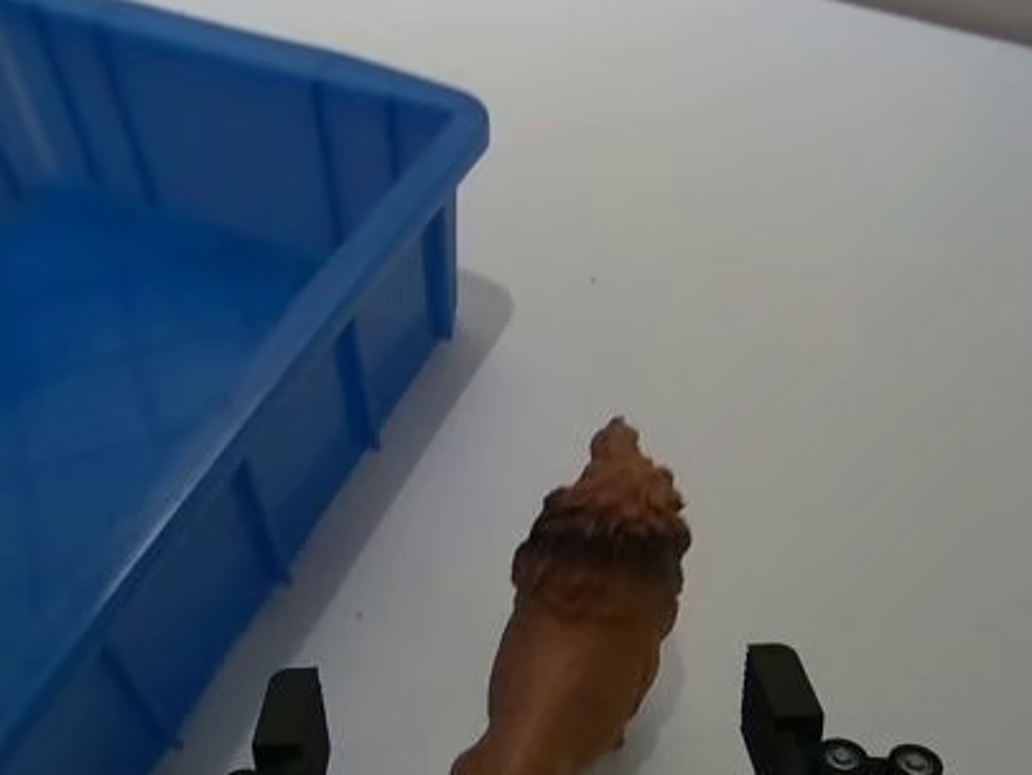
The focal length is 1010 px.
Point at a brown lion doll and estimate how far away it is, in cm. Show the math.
Position in the image: (572, 628)
Endpoints: (501, 644), (647, 688)
Size in the image = √((647 − 501)² + (688 − 644)²) = 152 px
True size ≈ 3.0 cm
Distance from the camera = focal length × true size / size in the image = 1010 × 3.0 / 152 = 19.9 cm
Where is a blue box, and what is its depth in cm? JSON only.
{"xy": [332, 391], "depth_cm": 24.3}
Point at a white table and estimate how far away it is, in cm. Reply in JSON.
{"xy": [1017, 355], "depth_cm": 30.9}
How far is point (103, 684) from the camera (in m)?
0.188
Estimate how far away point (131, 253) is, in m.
0.326
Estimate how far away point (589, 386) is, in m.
0.298
